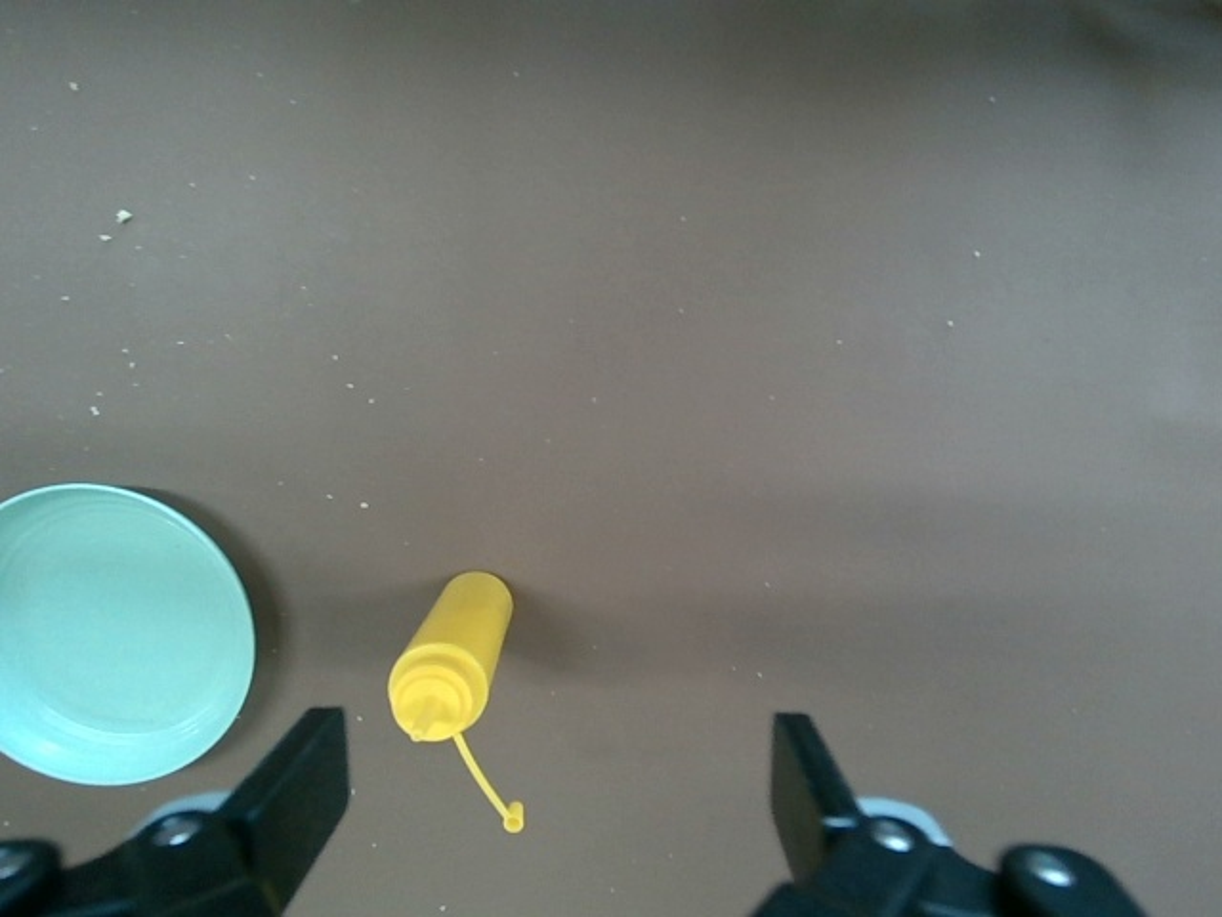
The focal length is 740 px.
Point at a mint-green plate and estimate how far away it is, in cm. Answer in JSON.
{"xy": [125, 612], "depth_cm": 48.0}
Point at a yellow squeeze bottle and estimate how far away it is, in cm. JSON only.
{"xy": [440, 686], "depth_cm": 34.3}
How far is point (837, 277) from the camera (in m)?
0.463
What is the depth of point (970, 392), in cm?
47.5
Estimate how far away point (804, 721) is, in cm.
14.0
